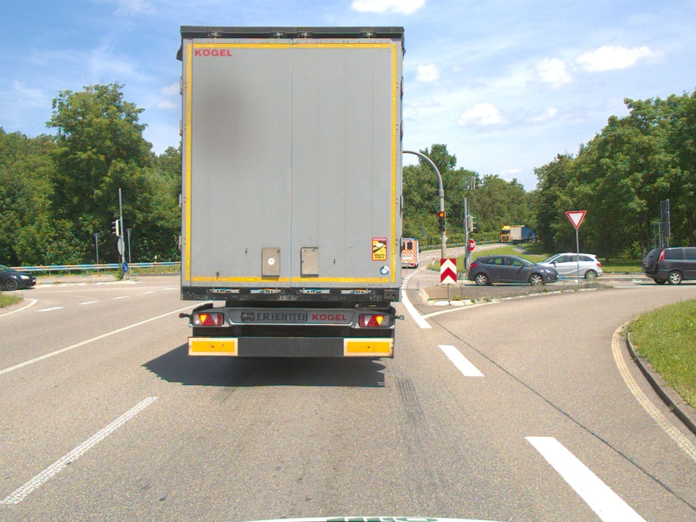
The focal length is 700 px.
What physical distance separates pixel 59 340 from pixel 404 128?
8159 millimetres

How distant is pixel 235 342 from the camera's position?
8135 mm

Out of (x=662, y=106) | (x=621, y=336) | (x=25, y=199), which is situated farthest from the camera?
(x=25, y=199)

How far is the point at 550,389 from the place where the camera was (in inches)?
319

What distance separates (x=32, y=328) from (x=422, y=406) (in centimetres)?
1072

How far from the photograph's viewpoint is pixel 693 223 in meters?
60.1

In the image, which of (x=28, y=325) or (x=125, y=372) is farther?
(x=28, y=325)

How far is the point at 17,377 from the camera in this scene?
878 centimetres

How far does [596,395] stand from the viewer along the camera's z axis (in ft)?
25.5

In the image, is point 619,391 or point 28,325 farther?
point 28,325

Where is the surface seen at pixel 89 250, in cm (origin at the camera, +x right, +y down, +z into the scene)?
(-2079, -80, 5648)

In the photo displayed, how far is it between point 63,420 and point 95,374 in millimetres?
2570

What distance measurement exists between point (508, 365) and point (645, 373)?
178 centimetres

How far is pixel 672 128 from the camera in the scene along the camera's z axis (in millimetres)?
57062

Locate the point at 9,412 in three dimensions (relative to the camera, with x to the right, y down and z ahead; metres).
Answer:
(-3.31, 1.41, 6.86)

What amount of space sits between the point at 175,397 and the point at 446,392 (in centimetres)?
297

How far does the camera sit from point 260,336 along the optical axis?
29.8 ft

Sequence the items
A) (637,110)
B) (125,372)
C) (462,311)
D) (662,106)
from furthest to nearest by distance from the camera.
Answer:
1. (662,106)
2. (637,110)
3. (462,311)
4. (125,372)

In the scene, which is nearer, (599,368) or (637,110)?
(599,368)

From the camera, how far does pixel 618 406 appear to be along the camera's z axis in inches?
285

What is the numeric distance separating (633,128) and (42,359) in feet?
170

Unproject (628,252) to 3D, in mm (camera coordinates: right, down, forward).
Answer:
(31446, -944, 78947)

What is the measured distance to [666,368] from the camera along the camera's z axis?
8685 millimetres
